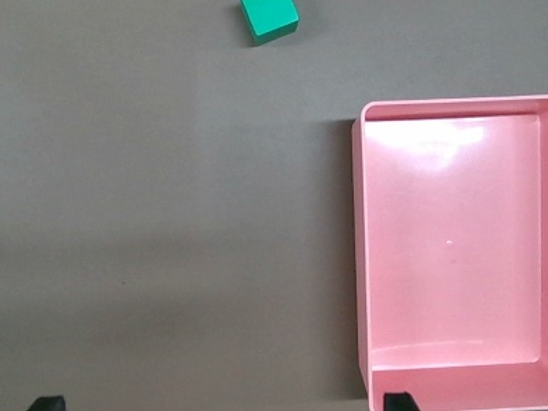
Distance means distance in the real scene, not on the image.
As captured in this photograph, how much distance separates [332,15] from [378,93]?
0.336 ft

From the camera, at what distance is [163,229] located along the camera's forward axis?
0.62m

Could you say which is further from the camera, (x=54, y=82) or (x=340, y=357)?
(x=340, y=357)

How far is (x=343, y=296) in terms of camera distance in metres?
0.64

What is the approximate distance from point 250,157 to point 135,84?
0.16m

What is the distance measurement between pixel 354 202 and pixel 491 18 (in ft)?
0.86

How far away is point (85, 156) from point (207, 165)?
0.464 feet

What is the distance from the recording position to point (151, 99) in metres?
0.61

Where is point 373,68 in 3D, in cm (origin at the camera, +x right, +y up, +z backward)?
(11.4, 15.7, -61.8)

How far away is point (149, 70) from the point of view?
1.998 feet

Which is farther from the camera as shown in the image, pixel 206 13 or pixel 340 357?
pixel 340 357

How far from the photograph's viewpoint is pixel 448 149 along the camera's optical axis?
2.066ft

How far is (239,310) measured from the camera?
63.7cm

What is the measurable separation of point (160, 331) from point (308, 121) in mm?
302

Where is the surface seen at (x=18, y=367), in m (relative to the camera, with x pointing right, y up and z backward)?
(-0.306, -0.194, -0.632)

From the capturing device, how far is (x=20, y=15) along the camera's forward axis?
23.56 inches

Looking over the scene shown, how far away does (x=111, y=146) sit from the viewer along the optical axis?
615 millimetres

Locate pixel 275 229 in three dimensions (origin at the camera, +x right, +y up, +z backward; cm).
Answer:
(0.1, -2.8, -63.0)

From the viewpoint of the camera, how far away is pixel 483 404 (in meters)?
0.57

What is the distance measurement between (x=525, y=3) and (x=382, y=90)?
0.19 metres
